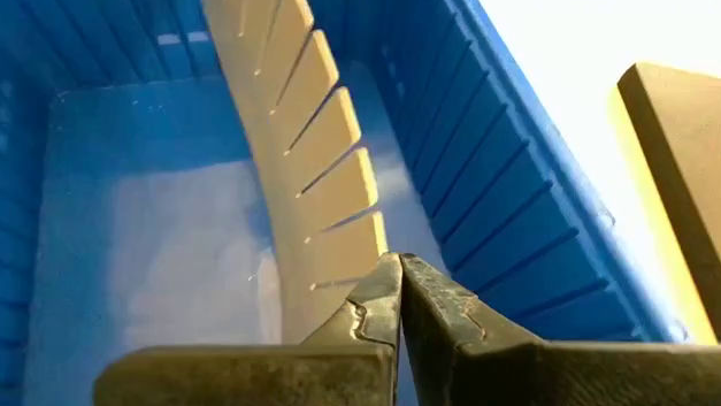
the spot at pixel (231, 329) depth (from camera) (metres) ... 0.216
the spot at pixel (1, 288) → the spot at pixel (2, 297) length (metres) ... 0.005
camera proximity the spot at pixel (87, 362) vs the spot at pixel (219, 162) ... spot at pixel (87, 362)
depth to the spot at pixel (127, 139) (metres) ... 0.257
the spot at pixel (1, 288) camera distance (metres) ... 0.197
